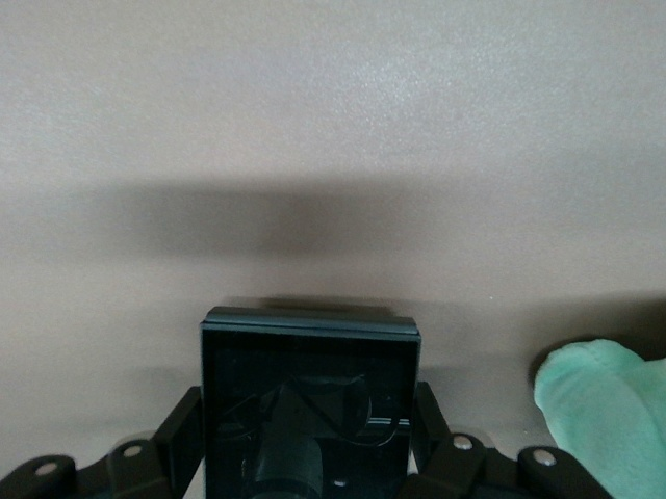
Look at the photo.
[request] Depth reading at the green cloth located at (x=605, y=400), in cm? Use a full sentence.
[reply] The green cloth located at (x=605, y=400) sits 12 cm from the camera.
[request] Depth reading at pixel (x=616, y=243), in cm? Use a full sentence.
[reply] Pixel (x=616, y=243) sits 14 cm from the camera.
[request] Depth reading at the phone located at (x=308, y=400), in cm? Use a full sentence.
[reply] The phone located at (x=308, y=400) sits 14 cm from the camera.
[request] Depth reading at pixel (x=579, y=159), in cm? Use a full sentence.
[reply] Pixel (x=579, y=159) sits 14 cm from the camera.
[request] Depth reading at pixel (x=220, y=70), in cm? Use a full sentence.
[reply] Pixel (x=220, y=70) sits 13 cm from the camera.
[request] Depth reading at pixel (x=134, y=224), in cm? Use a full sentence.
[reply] Pixel (x=134, y=224) sits 15 cm from the camera.
